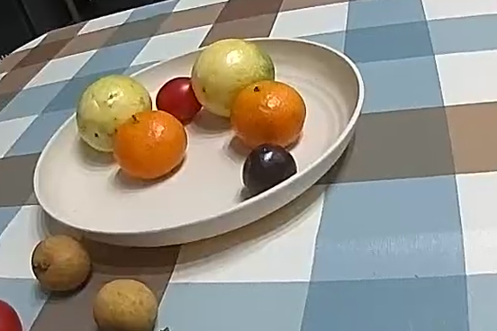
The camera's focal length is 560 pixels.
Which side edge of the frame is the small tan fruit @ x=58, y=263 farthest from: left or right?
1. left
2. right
2.
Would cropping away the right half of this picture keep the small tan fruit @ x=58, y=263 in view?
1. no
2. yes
2.
